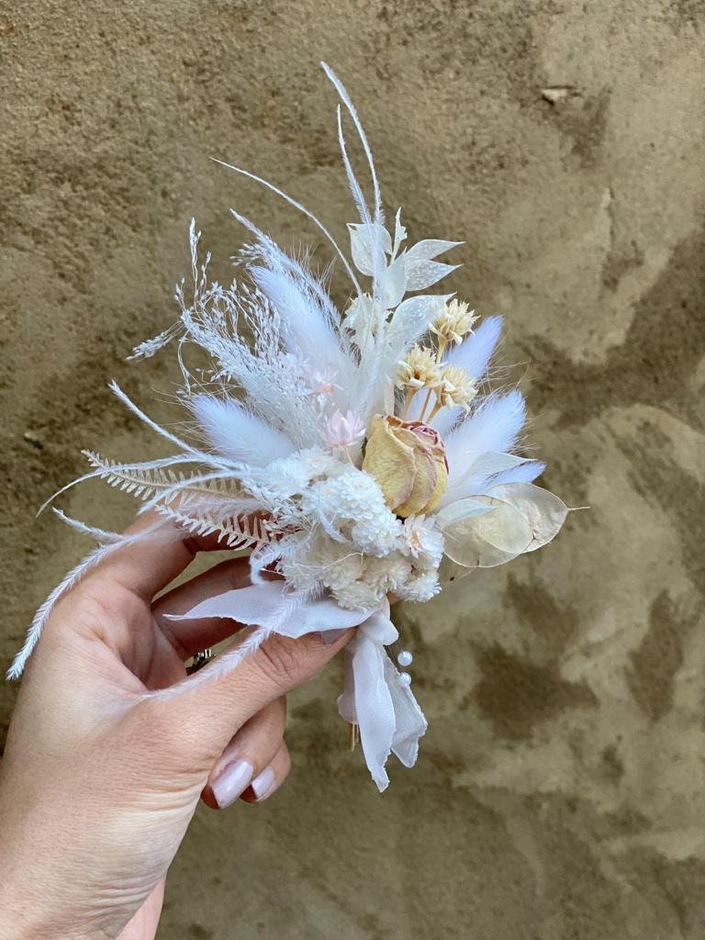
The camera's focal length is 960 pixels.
Q1. distance from camera to the white fern frond at [158, 480], in centimeters? A rough figure will do. Return JSON.
A1. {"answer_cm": 29}

